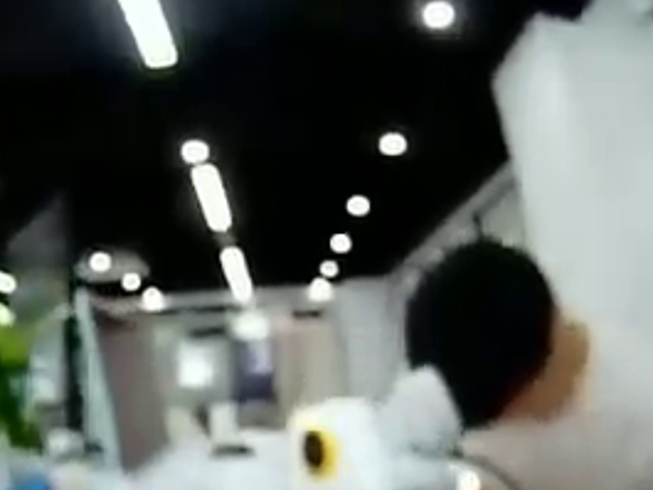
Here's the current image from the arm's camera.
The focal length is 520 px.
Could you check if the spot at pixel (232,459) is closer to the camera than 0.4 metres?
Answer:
no
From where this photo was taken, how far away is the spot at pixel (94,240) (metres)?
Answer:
around 4.940 metres
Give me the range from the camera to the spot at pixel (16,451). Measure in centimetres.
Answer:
around 43.8 centimetres
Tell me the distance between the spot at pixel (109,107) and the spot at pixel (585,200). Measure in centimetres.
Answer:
around 293.3 centimetres
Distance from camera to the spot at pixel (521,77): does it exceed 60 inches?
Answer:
yes
